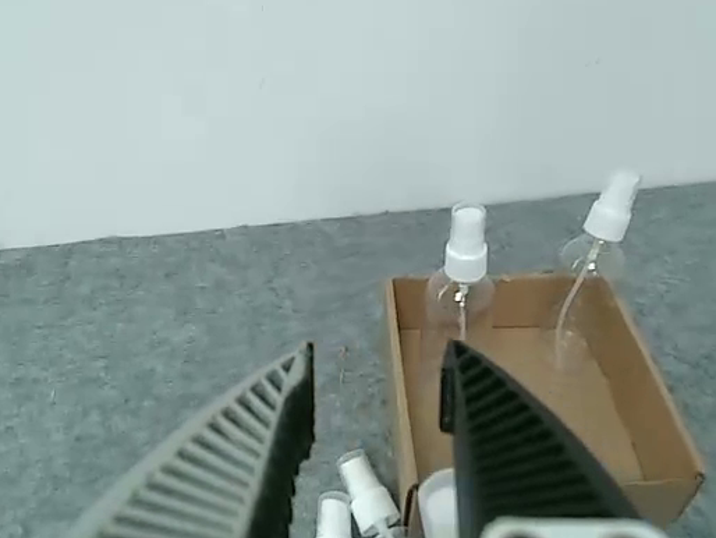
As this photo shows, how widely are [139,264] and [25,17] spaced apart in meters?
0.21

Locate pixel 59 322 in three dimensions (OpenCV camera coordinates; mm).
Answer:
(-240, 43, 519)

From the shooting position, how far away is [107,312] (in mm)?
526

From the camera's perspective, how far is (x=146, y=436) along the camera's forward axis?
1.494 ft

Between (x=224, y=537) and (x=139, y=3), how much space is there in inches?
19.67

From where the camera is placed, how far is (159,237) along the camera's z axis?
588mm

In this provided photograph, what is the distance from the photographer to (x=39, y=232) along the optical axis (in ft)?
2.08

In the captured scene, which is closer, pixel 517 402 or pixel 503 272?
pixel 517 402

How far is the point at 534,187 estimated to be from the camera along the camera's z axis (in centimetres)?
65.6

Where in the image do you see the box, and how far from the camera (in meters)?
(656,453), 0.400 meters

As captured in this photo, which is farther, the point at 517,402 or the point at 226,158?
the point at 226,158

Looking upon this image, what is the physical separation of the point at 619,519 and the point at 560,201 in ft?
1.98

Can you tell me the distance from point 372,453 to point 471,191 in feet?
1.04

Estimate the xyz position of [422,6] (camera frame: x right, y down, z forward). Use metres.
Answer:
(0.053, -0.216, 0.513)

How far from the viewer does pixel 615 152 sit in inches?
25.68

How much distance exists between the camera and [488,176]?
646 millimetres

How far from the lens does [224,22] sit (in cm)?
50.9
